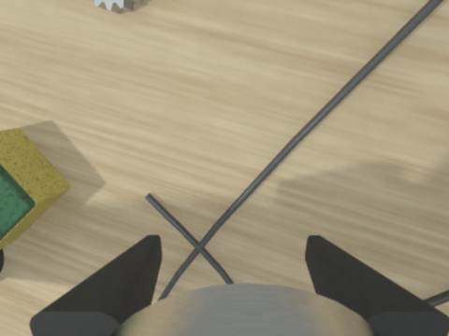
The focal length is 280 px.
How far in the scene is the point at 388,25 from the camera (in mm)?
145

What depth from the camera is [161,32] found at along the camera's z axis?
171 millimetres

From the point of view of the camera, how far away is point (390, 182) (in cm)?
16.8

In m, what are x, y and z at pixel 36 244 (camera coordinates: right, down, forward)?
(-0.168, 0.068, 0.249)

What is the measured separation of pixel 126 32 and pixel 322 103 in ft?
0.42

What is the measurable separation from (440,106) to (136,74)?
179 mm

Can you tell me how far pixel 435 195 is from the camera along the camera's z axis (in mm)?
165

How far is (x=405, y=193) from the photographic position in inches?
6.62

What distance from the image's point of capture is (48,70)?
19.5 cm

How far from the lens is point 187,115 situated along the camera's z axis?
0.601 ft

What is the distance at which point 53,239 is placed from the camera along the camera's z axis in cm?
24.3

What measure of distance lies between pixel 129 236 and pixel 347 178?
16.8 cm

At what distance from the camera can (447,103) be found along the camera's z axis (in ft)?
0.49

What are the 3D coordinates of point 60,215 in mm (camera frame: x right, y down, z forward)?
(-137, 39, 233)

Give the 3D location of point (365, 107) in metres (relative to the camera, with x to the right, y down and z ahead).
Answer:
(0.080, -0.034, 0.159)

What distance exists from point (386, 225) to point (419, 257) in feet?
0.10
